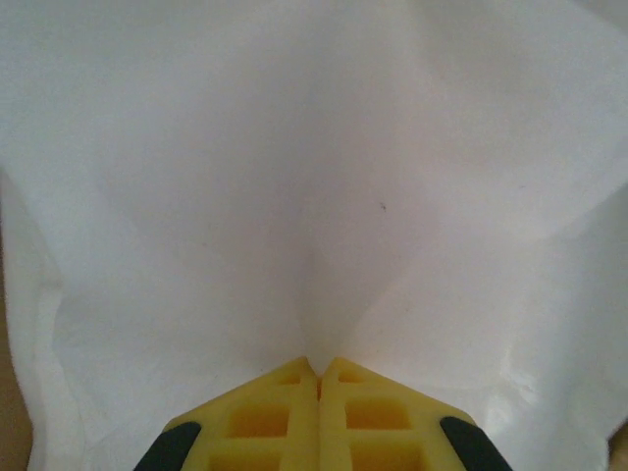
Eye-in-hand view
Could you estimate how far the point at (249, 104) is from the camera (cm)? 11.7cm.
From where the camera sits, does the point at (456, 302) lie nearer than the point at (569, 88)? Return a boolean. false
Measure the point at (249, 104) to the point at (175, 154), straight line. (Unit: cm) Best guess: 2.8cm.
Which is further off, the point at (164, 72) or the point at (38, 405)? The farther one is the point at (38, 405).
